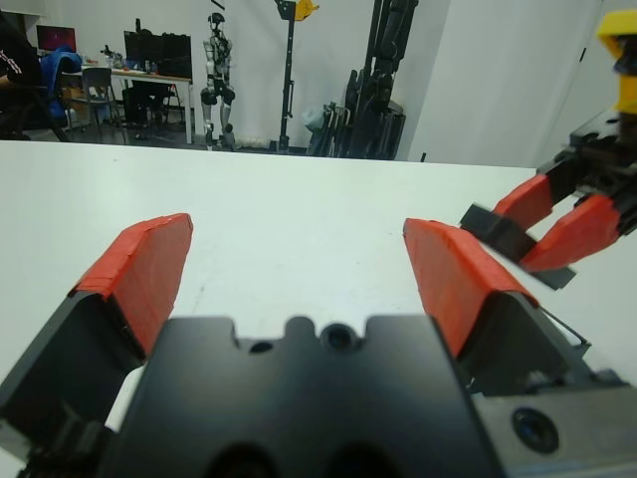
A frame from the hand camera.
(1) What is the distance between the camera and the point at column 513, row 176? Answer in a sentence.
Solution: The distance from the camera to the point at column 513, row 176 is 0.67 meters.
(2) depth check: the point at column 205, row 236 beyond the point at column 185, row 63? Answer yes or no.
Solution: No
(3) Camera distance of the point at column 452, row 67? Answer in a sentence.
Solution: The camera sees the point at column 452, row 67 at a depth of 2.42 meters.
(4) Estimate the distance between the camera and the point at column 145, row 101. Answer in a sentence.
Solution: The point at column 145, row 101 appears at a camera distance of 3.64 meters.
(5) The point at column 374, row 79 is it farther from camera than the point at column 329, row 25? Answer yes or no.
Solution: No
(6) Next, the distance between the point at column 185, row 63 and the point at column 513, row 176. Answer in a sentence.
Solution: A straight line from the point at column 185, row 63 to the point at column 513, row 176 would be 3.81 meters long.
